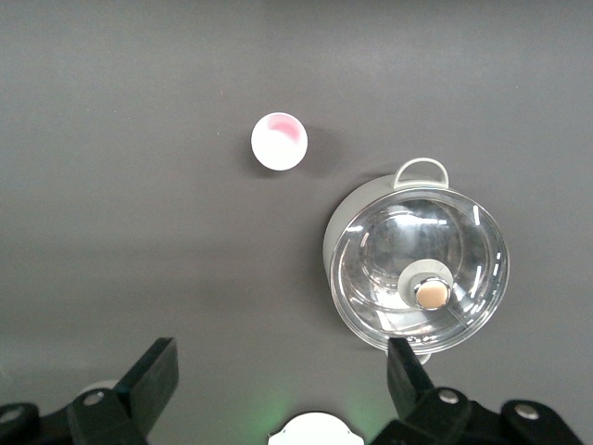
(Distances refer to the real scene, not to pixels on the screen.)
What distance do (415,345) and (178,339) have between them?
41.4 cm

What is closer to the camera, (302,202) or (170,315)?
(302,202)

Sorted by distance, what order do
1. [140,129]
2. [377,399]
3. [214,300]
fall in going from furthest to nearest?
[377,399], [214,300], [140,129]

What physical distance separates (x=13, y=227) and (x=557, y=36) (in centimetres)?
91.6

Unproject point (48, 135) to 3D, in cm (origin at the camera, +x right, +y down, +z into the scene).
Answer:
(-40.1, -14.1, 56.9)

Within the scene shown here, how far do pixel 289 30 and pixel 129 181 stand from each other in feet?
1.137

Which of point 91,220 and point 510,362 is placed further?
point 510,362

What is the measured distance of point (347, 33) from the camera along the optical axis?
0.528 metres

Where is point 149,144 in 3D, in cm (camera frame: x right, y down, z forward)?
(-23.8, -12.7, 57.0)

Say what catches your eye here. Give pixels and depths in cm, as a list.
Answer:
- grey pot (417, 268): 44.1 cm

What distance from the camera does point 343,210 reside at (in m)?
0.527

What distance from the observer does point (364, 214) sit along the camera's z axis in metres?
0.462

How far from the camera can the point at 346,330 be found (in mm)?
644

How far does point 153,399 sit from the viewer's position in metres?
0.129

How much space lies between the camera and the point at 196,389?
677mm

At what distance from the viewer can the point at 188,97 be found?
1.815 ft

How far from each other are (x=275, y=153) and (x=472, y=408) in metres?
0.448

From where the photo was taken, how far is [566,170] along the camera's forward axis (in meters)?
0.571
